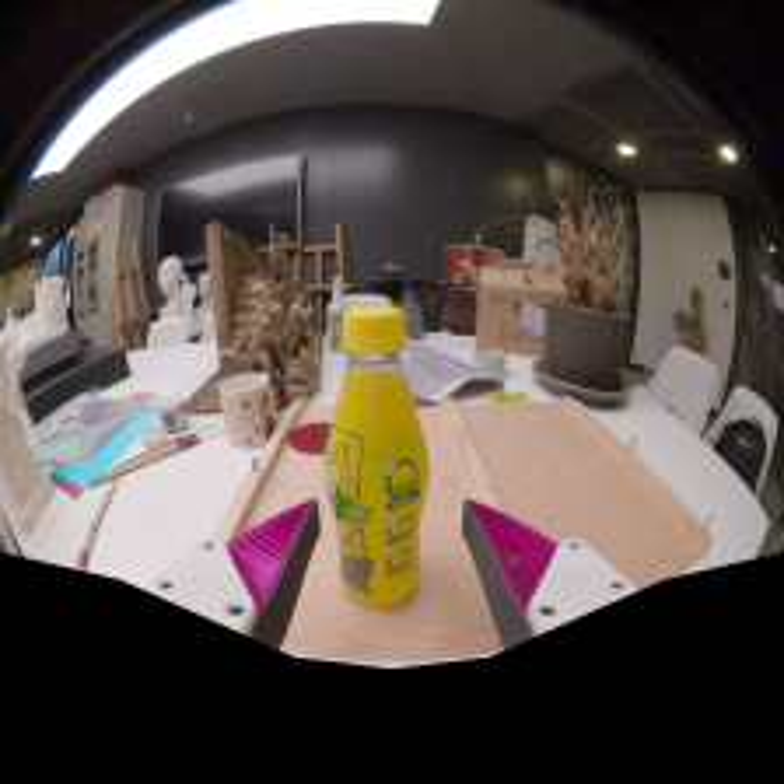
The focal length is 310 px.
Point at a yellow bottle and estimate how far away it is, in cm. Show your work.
Pixel: (376, 470)
Opposite edges: (327, 458), (425, 458)
Apparent size = 425 - 327 = 98 px
Real size ≈ 5.3 cm
Depth = focal length * real size / apparent size = 310 * 5.3 / 98 = 16.8 cm
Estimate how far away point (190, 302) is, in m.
2.085
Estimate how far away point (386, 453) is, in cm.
15.3
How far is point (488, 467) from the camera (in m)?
0.399
